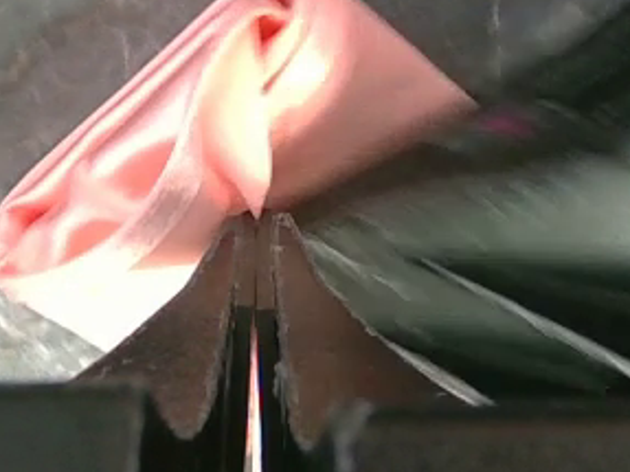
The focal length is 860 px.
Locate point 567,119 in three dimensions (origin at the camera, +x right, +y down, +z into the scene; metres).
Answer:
(0.038, -0.018, 0.131)

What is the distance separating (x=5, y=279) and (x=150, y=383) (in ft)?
0.264

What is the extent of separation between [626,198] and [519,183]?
0.015 metres

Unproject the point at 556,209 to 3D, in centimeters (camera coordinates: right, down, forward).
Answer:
(3.5, -0.4, 12.6)

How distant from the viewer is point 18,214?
5.95 inches

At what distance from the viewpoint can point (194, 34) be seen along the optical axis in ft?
0.492

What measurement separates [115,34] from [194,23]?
0.047 ft

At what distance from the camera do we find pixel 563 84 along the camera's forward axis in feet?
0.457

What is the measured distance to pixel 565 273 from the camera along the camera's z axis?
132 millimetres

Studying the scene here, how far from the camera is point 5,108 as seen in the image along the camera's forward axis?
149 millimetres

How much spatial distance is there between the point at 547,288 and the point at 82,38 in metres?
0.088

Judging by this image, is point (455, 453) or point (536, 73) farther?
point (536, 73)

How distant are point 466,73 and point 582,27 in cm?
3.0

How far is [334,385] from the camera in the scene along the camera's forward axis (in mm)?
83

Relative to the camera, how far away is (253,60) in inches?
5.70

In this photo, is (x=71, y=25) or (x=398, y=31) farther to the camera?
(x=398, y=31)

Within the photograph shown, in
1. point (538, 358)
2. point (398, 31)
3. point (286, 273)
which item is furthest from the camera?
point (398, 31)

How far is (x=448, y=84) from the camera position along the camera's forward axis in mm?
168

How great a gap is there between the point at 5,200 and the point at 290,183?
0.170 ft

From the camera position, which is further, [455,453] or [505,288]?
[505,288]

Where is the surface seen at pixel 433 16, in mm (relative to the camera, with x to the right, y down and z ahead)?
(24, -45, 173)

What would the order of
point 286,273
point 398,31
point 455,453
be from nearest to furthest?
point 455,453 < point 286,273 < point 398,31

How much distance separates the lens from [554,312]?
0.445ft
